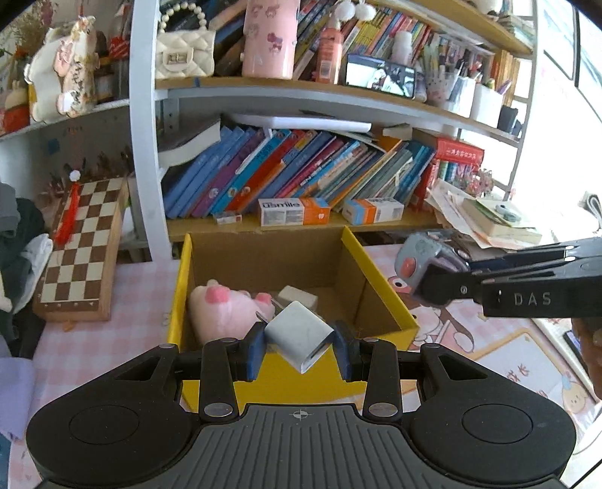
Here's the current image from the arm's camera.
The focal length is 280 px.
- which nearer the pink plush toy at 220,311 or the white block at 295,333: white block
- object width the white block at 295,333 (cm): 3.0
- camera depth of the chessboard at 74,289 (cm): 32.6
